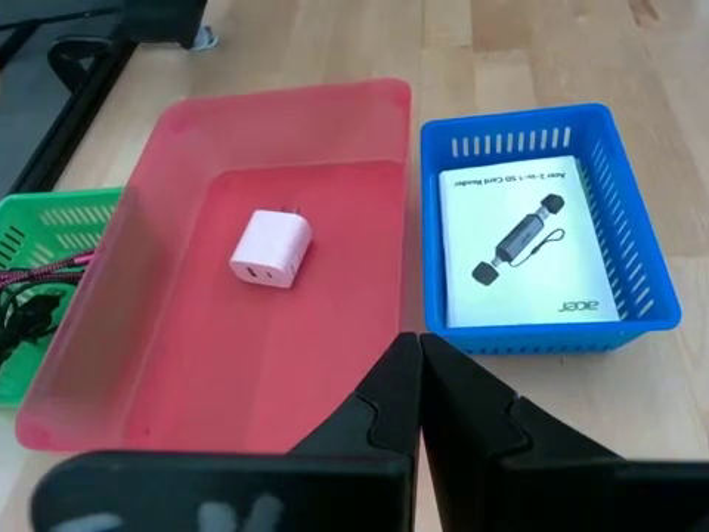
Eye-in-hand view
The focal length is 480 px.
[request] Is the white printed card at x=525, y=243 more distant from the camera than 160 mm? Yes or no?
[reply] yes
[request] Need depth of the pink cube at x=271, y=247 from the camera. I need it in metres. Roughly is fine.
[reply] I'd say 0.31 m.
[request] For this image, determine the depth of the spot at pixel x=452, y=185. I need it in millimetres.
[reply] It's 308 mm away.
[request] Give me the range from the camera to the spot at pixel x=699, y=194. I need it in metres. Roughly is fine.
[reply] Close to 0.31 m.
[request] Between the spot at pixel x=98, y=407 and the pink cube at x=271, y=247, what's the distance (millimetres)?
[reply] Around 139 mm, point to point.
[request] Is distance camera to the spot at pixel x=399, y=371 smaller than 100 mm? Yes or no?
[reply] yes
